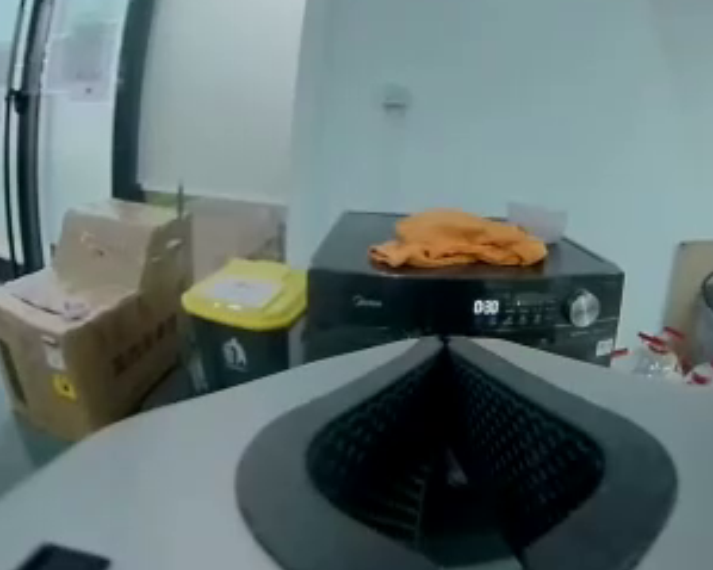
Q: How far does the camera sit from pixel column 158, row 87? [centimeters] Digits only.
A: 156.9
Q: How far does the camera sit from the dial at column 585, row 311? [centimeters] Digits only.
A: 59.1
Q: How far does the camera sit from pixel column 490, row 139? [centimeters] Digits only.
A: 118.0
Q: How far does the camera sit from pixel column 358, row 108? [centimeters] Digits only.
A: 120.3
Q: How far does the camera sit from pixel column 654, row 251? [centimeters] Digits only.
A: 128.7
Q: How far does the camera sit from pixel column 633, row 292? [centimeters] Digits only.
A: 137.4
